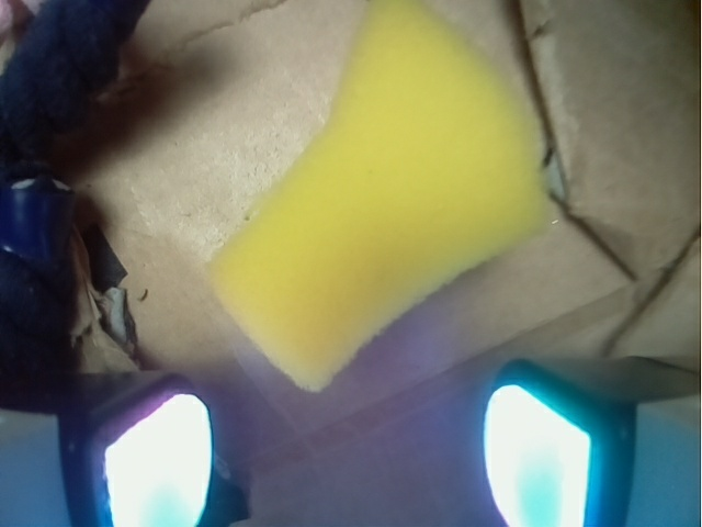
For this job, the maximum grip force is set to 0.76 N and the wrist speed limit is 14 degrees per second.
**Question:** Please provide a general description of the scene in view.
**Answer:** A yellow piece that looks like sponge or foam, narrower in the middle than at its ends, lies on a worn brown surface resembling cardboard. A dark blue, rope-like object runs along the left side. Two gripper fingers with brightly glowing areas are visible at the lower edge.

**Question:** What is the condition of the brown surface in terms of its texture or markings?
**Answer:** The brown surface is worn, with visible creases, torn areas and dark seams.

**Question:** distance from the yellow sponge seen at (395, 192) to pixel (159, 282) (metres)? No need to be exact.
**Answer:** 0.06

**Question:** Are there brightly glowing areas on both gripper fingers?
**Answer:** Yes, both gripper fingers have brightly glowing areas.

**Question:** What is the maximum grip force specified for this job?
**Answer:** The maximum grip force is specified as 0.76 N.

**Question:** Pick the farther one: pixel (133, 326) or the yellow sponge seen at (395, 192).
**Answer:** pixel (133, 326)

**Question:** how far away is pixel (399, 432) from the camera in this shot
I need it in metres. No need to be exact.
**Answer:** 0.08

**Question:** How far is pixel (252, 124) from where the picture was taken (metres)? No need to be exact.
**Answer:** 0.08

